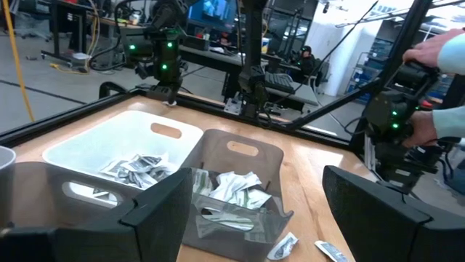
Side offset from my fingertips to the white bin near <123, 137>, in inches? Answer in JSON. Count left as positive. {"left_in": 7.9}
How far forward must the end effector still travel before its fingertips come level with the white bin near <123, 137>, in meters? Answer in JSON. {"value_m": 0.275}
